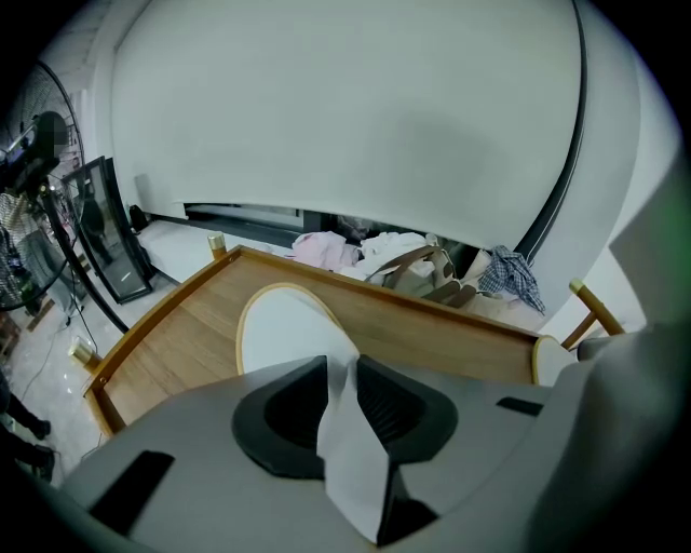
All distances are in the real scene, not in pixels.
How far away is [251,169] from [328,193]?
0.32 meters

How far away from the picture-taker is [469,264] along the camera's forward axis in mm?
638

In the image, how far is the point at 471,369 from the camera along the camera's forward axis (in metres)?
0.15

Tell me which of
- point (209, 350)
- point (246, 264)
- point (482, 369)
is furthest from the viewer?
point (246, 264)

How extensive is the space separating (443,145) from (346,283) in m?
0.52

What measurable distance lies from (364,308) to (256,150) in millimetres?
640

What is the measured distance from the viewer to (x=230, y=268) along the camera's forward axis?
215 millimetres

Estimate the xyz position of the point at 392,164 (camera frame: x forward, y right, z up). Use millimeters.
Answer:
(427, 158, 348)

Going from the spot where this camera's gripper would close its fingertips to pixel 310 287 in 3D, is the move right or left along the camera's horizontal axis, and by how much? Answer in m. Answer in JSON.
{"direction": "left", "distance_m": 0.049}

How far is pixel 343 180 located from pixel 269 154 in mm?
281

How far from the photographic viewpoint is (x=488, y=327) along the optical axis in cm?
19.3

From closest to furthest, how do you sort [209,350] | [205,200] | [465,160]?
[209,350]
[465,160]
[205,200]

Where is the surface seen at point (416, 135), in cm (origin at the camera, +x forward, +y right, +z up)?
(35.6, 21.8, 41.4)

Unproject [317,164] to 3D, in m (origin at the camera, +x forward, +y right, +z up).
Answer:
(0.463, -0.075, 0.369)

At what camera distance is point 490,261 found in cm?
47.6

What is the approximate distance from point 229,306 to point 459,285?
456 mm

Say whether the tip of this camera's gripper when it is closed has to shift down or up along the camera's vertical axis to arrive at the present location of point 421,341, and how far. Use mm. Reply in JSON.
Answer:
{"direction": "down", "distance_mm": 22}

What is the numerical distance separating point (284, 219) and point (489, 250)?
0.97 meters

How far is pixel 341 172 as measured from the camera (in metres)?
0.47

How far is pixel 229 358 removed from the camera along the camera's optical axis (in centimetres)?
12.4

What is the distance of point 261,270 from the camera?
224 millimetres

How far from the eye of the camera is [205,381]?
10.2 centimetres

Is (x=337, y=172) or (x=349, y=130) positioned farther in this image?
(x=337, y=172)

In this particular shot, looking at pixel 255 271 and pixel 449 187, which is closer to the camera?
pixel 255 271

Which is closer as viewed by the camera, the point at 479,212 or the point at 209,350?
the point at 209,350

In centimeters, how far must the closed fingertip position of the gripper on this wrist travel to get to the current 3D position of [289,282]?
13.9

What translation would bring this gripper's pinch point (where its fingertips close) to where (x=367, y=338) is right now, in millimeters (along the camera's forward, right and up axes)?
(59, 21, -13)
